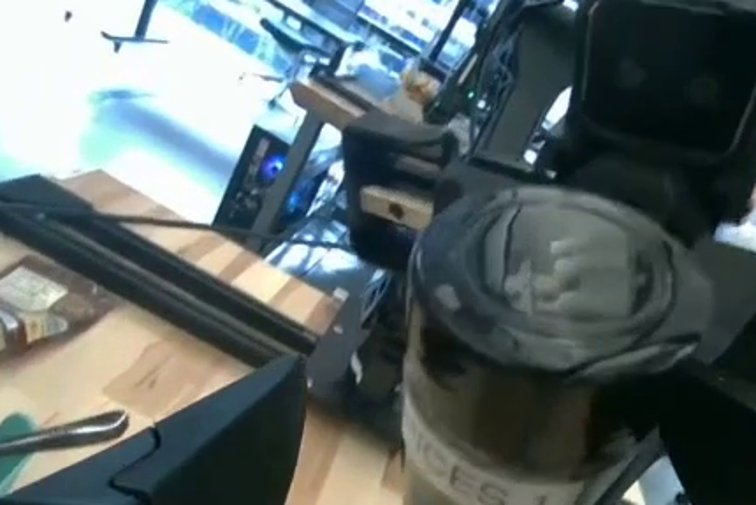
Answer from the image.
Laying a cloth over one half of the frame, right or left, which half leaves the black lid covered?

right

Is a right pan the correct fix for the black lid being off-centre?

yes

